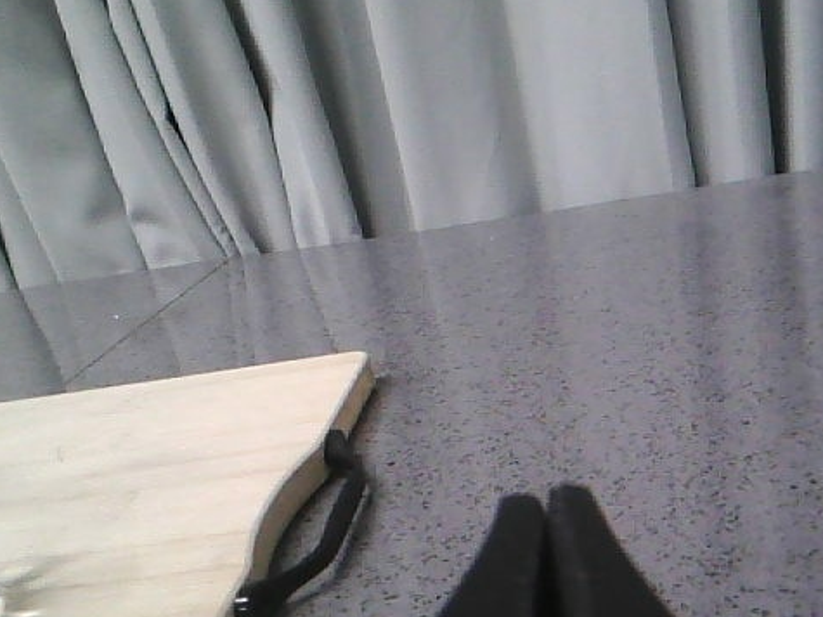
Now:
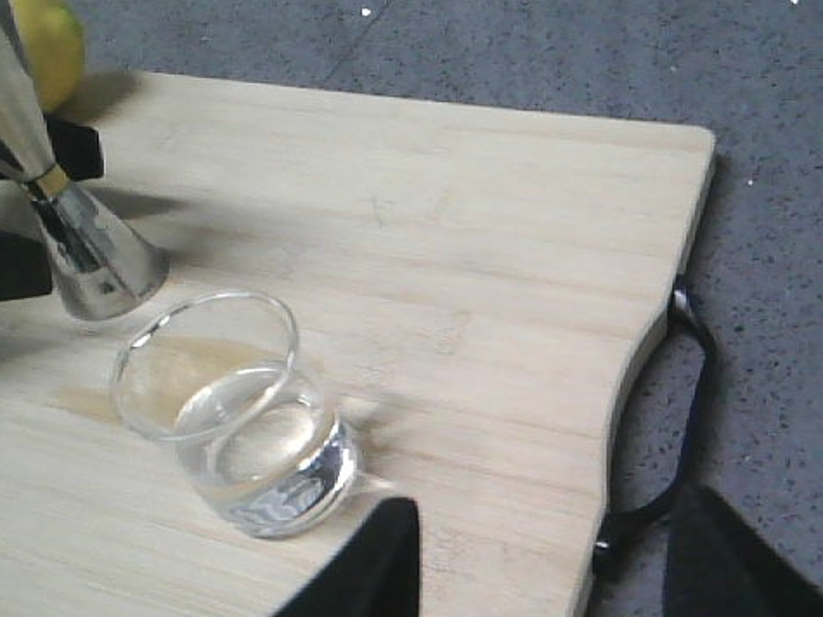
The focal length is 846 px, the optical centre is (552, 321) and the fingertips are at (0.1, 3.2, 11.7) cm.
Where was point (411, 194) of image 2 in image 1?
[94, 438]
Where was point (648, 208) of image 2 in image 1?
[310, 398]
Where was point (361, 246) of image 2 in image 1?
[41, 477]
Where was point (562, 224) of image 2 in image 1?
[232, 422]
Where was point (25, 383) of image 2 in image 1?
out of view
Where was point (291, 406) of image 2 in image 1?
out of view
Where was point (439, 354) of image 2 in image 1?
[103, 521]
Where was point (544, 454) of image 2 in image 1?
[195, 554]
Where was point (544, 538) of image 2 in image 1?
[185, 603]
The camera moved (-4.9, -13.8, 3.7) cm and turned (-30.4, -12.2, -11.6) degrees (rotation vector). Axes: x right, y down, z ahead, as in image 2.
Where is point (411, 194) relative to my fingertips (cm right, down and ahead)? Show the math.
Match in image 1: (94, 438)
Lens distortion: small
Without the rotation = (94, 438) rotated by (30.4, 12.2, 11.6) degrees = (309, -99)
Parallax in y = -99 - 194 = -293 px
Pixels from centre = -99 - 321 = -420 px
Depth = (focal length · move down - pixels from centre · move ahead) / parallax = (846 · (-13.8) - (-420) · 3.7) / (-293) = (-11674.8 - (-1554)) / (-293) = -10120.8 / (-293) = 34.5 cm
Right of the camera = (x - centre x) · depth / focal length = (411 - 552) · 34.5 / 846 = -5.8 cm
Down from the camera = (y - centre y) · depth / focal length = (194 - 321) · 34.5 / 846 = -5.2 cm
Offset = (right, down, depth) - fingertips = (-5.8, -5.2, 34.5) - (0.1, 3.2, 11.7) = (-5.9, -8.4, 22.8) cm
Between the fingers? no
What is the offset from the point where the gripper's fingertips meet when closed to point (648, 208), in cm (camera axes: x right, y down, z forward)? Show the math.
Match in image 1: (310, 398)
Lens distortion: small
Without the rotation = (310, 398) rotated by (30.4, 12.2, 11.6) degrees = (521, -107)
Parallax in y = -107 - 208 = -315 px
Pixels from centre = -107 - 321 = -428 px
Depth = (focal length · move down - pixels from centre · move ahead) / parallax = (846 · (-13.8) - (-428) · 3.7) / (-315) = (-11674.8 - (-1583.6)) / (-315) = -10091.2 / (-315) = 32.0 cm
Right of the camera = (x - centre x) · depth / focal length = (648 - 552) · 32.0 / 846 = 3.6 cm
Down from the camera = (y - centre y) · depth / focal length = (208 - 321) · 32.0 / 846 = -4.3 cm
Offset = (right, down, depth) - fingertips = (3.6, -4.3, 32.0) - (0.1, 3.2, 11.7) = (3.5, -7.5, 20.3) cm
Between the fingers? no
